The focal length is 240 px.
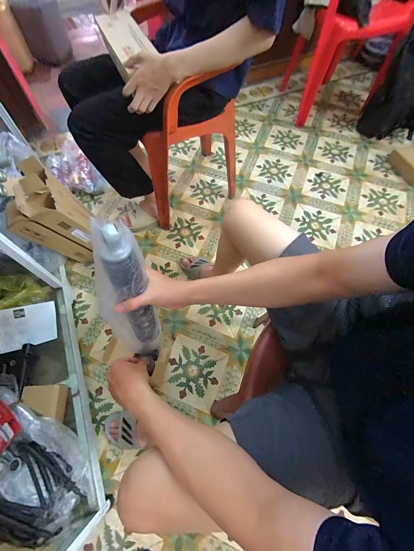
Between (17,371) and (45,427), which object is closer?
(45,427)

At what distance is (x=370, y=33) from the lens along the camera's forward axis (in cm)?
125.3

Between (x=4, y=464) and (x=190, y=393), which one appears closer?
(x=4, y=464)

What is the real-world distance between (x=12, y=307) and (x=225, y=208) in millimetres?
998

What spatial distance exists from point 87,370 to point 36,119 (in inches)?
62.13

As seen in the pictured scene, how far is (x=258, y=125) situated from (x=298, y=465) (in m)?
1.666

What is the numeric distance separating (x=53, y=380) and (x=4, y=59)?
1653 millimetres

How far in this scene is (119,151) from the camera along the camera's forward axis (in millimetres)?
869

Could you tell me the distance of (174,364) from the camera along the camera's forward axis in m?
0.884

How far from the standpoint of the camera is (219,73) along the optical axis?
0.674m

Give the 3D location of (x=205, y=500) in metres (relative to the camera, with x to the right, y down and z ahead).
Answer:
(-0.004, 0.289, 0.300)

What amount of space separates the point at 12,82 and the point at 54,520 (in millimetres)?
1969

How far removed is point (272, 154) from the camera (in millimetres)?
1414

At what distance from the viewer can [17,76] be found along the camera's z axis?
129.5 centimetres

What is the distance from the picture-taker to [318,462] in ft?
1.320

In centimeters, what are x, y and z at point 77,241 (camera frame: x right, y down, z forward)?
(-51.3, -13.4, 90.6)

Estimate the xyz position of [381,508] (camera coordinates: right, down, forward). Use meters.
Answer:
(0.250, 0.338, 0.356)

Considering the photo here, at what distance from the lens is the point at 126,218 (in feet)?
3.777

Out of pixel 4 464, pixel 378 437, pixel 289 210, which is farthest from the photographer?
pixel 289 210

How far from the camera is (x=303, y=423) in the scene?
435mm

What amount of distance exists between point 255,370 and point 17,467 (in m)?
0.668

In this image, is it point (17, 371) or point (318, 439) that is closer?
point (318, 439)

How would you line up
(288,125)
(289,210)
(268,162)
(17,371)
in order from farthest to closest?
(288,125) > (268,162) > (289,210) > (17,371)
